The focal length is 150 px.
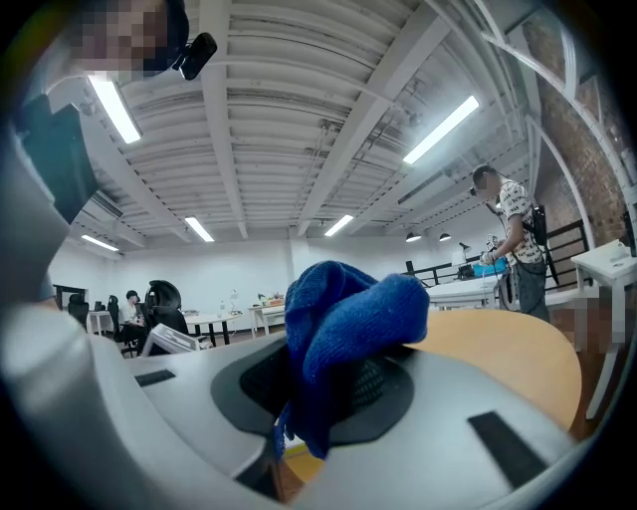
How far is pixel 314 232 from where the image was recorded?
4146 mm

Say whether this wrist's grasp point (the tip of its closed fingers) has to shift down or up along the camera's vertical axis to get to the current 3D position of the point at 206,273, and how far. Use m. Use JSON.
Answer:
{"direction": "down", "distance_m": 0.423}

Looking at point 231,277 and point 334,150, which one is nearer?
point 334,150

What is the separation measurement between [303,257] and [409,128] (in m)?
3.431

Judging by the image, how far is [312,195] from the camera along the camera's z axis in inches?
109.27

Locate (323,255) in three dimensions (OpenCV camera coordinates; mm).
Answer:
(162, 43, 4118)

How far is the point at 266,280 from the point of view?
362.4 centimetres

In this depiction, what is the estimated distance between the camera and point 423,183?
2.492 metres

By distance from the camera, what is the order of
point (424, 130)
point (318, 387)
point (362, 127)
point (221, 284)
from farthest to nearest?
point (221, 284) > point (424, 130) > point (362, 127) > point (318, 387)

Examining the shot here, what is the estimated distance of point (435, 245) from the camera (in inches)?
162.55

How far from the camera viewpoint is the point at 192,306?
2.905 metres

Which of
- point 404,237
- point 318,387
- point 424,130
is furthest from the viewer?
point 404,237

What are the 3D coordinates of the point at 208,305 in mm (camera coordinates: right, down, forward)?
(-2626, 1232, 3047)

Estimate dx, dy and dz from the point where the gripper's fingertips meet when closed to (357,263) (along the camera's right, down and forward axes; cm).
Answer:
(117.9, 22.8, 424.4)

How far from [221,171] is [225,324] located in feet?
6.731

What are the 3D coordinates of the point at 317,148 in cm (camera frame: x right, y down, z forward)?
(-1.5, -148.6, 187.9)

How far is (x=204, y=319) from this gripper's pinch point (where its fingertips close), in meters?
2.244

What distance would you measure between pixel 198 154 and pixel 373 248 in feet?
15.450

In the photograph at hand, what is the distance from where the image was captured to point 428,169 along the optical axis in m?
2.099

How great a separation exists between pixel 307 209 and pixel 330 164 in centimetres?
124.4

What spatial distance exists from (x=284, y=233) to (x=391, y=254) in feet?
11.182

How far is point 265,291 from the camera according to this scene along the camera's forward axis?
3.557m

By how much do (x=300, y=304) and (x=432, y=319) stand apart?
0.954 m

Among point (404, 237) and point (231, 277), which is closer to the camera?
point (231, 277)

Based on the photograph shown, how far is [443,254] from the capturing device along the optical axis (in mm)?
3944

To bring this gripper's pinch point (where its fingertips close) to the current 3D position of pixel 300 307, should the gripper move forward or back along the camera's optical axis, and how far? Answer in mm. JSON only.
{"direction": "back", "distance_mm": 28}

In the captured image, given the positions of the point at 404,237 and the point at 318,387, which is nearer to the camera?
the point at 318,387
